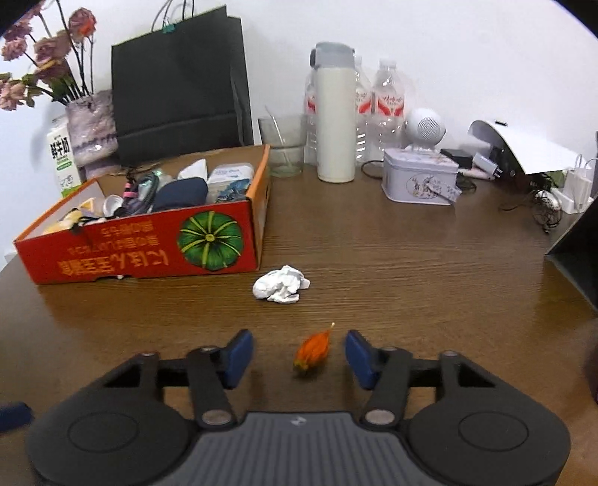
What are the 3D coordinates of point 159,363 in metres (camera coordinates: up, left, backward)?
(-0.031, 0.046, -0.079)

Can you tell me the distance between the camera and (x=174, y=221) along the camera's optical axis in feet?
0.685

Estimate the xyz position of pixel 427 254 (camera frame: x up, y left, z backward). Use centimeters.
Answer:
(1.5, -13.0, -26.2)

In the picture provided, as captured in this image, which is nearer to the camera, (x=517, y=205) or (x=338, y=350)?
(x=338, y=350)

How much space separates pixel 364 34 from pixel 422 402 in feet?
1.914

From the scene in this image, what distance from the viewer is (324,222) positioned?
0.322 metres

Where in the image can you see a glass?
(284,145)

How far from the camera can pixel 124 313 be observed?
21.0 cm

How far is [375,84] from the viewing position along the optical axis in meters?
0.428

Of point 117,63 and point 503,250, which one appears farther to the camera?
point 117,63

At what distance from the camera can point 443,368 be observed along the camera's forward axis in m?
0.076

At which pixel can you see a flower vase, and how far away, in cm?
(92, 119), 37.1 cm

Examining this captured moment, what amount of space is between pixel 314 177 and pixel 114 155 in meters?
0.417

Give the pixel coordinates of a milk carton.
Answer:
(63, 161)

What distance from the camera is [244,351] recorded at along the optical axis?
11.3 cm

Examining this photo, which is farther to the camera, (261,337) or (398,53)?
(398,53)

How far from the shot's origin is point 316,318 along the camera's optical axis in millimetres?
202

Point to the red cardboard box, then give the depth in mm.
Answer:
[150,250], 225 mm

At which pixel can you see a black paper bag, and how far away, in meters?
[179,74], 0.351 meters

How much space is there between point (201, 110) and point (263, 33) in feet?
0.689

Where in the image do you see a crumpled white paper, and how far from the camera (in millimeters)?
(280, 284), 199 millimeters

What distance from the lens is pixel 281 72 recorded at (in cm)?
44.1

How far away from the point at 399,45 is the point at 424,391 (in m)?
0.579
